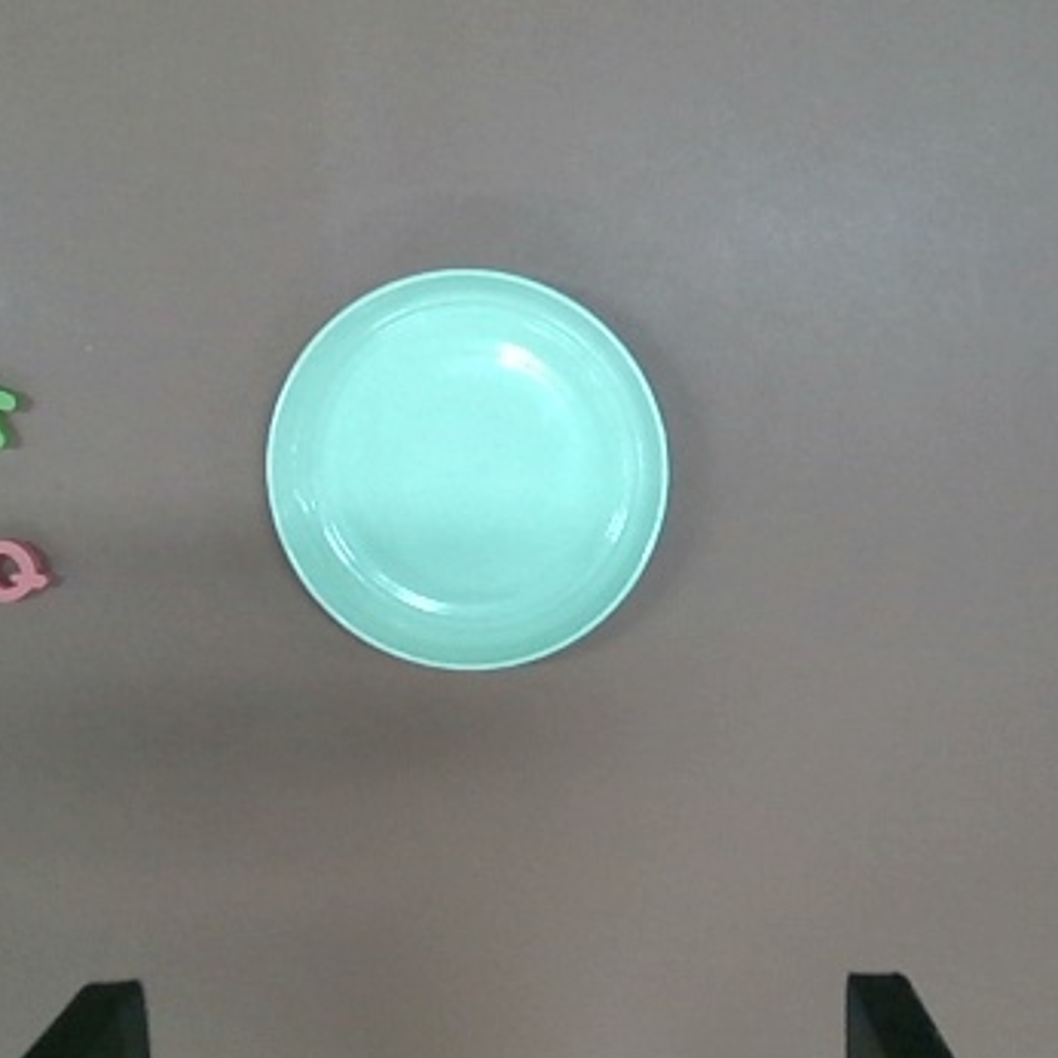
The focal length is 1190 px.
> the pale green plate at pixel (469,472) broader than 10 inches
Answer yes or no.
no
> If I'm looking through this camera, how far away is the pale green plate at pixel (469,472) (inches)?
~23.9 inches
